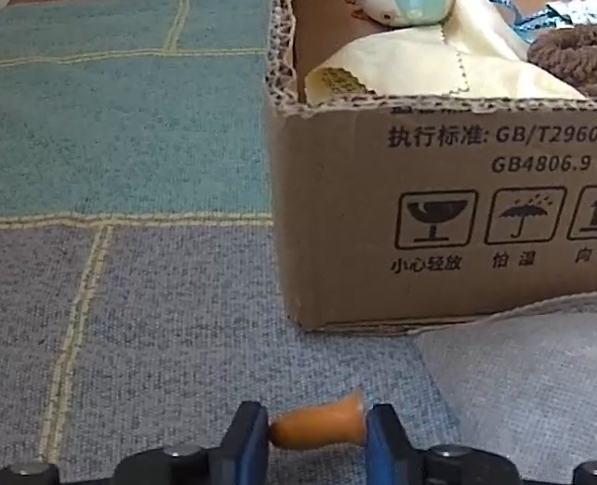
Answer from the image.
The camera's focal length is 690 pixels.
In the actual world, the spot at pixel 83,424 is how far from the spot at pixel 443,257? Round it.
around 11cm
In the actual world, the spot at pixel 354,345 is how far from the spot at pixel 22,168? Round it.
around 16cm
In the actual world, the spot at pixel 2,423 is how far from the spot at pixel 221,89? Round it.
around 18cm
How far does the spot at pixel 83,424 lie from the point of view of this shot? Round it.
around 18cm
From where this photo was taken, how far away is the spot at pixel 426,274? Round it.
around 19cm
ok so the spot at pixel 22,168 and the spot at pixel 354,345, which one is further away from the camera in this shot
the spot at pixel 22,168
